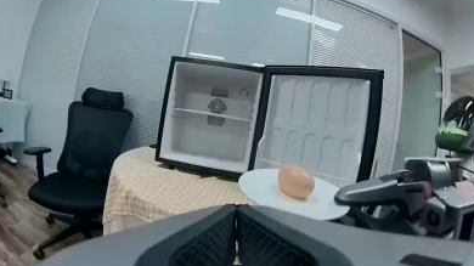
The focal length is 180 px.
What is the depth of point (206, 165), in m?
0.753
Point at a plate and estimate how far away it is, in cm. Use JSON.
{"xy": [320, 209], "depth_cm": 19.6}
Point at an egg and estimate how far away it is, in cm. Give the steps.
Location: (295, 181)
Opposite edges: (278, 183), (314, 183)
Span in pixels = 314 - 278 = 36 px
Real span ~ 5.0 cm
Depth = focal length * real span / span in pixels = 180 * 5.0 / 36 = 25.0 cm
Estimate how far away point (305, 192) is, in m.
0.228
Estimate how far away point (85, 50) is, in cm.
149.8
